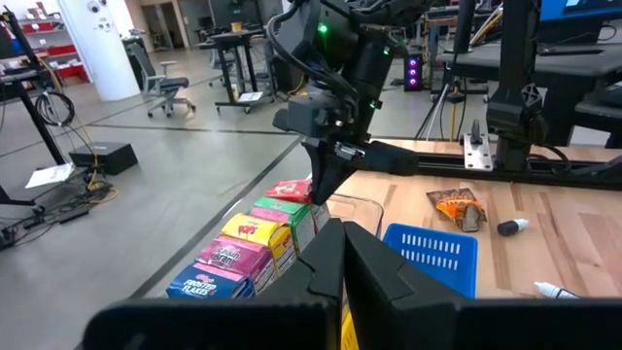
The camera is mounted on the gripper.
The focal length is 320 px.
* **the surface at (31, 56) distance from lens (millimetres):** 2441
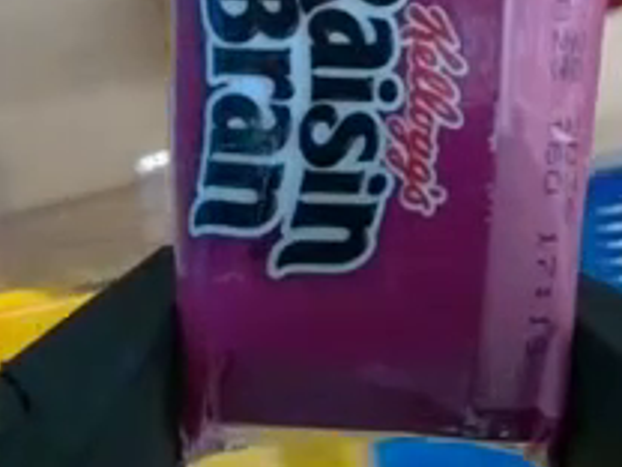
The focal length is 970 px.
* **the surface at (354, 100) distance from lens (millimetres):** 81
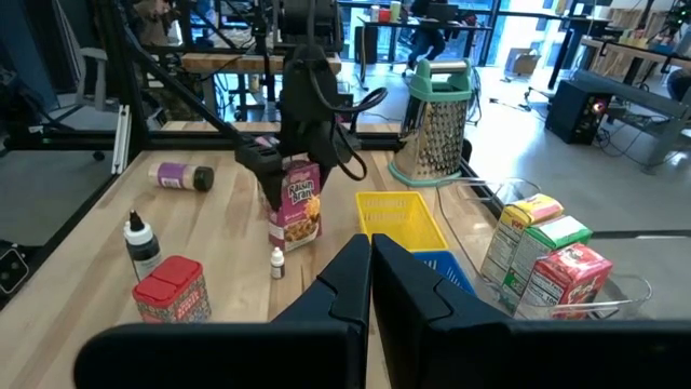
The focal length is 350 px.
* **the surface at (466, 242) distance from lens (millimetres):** 584
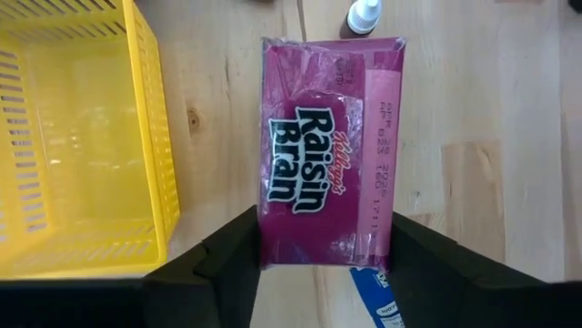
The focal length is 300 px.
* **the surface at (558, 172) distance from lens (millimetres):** 212
